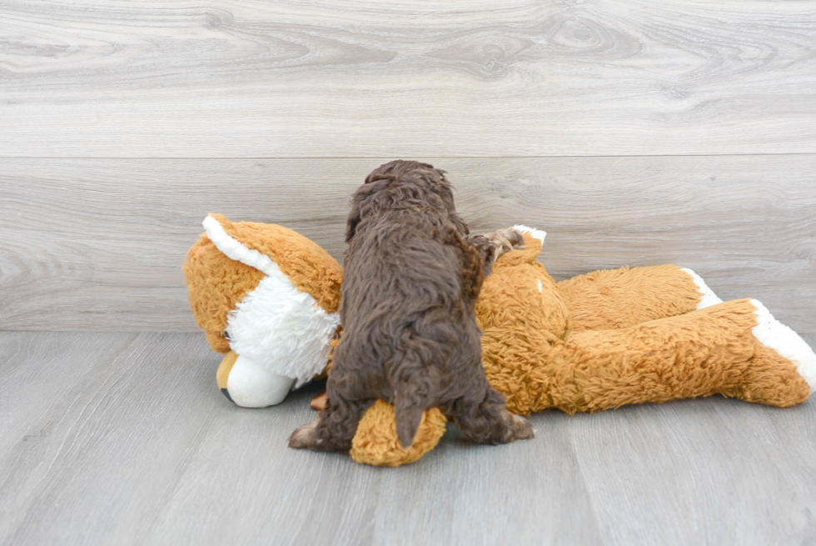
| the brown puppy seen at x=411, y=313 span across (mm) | 130 |
